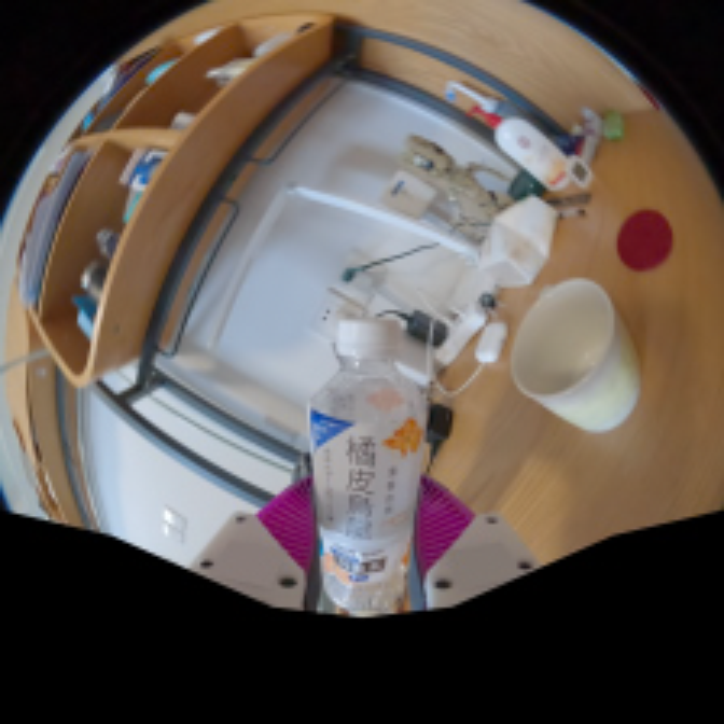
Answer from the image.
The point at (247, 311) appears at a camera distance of 51.7 centimeters.
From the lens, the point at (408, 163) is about 36.1 centimeters away.
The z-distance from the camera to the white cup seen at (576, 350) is 18.0 centimeters.
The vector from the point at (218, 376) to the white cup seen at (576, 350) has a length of 59.7 centimeters.
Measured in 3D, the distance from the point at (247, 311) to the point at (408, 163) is 40.1 centimeters.
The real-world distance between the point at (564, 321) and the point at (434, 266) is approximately 38.1 centimeters.
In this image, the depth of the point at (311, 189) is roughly 40.4 centimeters.
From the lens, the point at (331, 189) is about 48.0 centimeters away.
